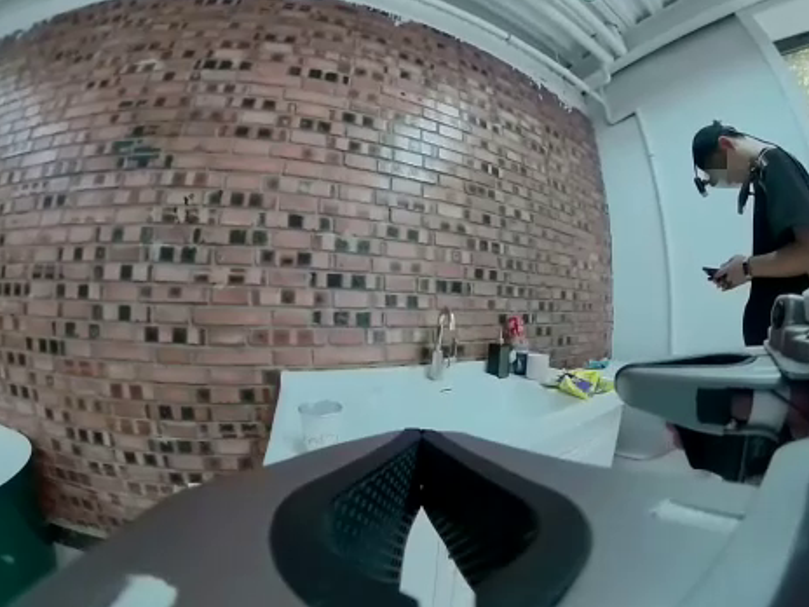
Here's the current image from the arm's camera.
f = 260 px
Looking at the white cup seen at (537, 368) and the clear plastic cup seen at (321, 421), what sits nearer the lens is the clear plastic cup.
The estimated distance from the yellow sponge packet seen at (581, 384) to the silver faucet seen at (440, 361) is forty-seven centimetres.
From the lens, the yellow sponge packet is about seventy-three centimetres away.
